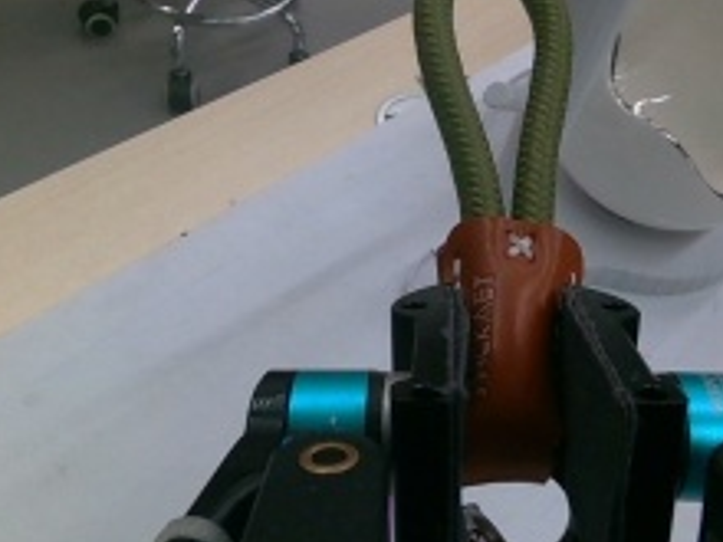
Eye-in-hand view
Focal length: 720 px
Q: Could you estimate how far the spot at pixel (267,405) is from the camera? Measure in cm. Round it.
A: 9 cm
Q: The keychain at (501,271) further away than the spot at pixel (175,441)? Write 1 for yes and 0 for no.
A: 0
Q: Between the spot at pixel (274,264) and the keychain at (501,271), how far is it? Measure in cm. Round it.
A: 25 cm
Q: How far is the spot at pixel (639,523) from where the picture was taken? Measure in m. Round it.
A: 0.07 m
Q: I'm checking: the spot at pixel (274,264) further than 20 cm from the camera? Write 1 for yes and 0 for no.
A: 1
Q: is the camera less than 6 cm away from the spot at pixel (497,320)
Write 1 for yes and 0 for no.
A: 0
